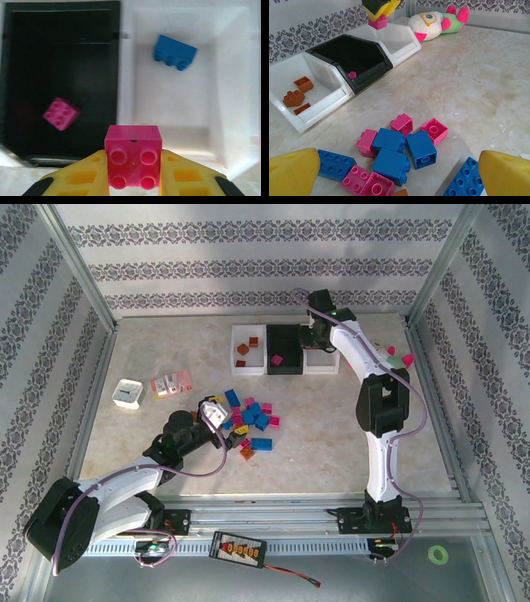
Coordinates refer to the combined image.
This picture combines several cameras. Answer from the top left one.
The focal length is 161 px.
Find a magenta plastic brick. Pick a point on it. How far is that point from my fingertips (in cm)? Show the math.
Where the fingertips would meet: pixel (131, 160), depth: about 9.3 cm
Magenta plastic brick: pixel (133, 151), depth: about 8.5 cm
Forward = object depth - fingertip depth = 8.5 - 9.3 = -0.8 cm
Right of the fingertips: about 0.1 cm
Down from the fingertips: about -0.8 cm
Distance = sqrt(forward^2 + right^2 + down^2) = sqrt((-0.8)^2 + 0.1^2 + (-0.8)^2) = 1.1 cm
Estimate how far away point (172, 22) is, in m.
0.166
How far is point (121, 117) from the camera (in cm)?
14.4
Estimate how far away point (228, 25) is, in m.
0.165
